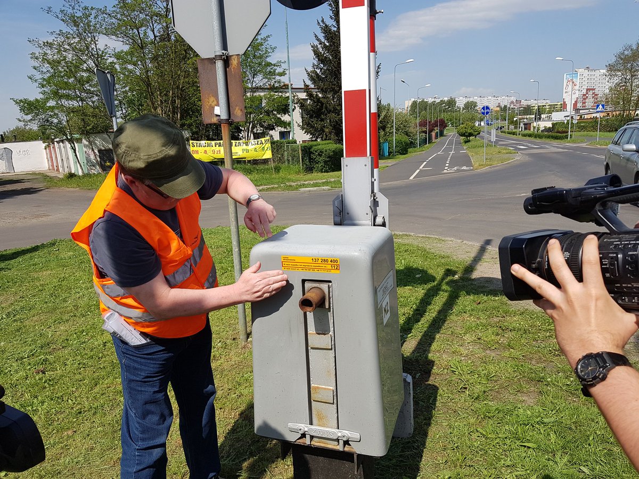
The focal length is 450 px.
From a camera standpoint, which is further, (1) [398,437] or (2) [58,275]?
(2) [58,275]

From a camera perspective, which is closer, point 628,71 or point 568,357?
point 568,357

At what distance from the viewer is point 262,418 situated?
6.20 feet

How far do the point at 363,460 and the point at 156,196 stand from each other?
4.41ft

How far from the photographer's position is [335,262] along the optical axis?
164cm

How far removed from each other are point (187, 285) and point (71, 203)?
1645 centimetres

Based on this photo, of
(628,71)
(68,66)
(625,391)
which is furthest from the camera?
(628,71)

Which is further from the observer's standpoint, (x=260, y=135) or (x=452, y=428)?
(x=260, y=135)

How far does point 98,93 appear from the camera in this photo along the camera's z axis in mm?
23297

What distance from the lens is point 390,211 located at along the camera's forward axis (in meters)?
10.6

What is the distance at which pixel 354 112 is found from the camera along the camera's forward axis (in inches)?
99.3

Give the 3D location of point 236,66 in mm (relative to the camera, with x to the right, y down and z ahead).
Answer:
(-559, -1167, 3055)

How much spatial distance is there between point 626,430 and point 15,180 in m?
36.7

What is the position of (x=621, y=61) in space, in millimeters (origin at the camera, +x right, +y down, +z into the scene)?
(25886, -15285, 38812)

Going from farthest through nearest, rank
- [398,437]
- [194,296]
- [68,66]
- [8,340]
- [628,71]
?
[628,71] → [68,66] → [8,340] → [398,437] → [194,296]

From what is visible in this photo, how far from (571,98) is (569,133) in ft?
71.7

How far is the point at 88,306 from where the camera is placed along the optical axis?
16.6ft

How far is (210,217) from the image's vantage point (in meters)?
10.9

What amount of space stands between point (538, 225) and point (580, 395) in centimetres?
550

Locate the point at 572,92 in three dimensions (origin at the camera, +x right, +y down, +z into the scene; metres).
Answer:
(36.59, -21.32, 65.50)

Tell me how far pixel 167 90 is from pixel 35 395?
70.8ft

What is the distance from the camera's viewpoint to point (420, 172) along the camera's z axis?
70.0 ft

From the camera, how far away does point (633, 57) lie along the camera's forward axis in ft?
123
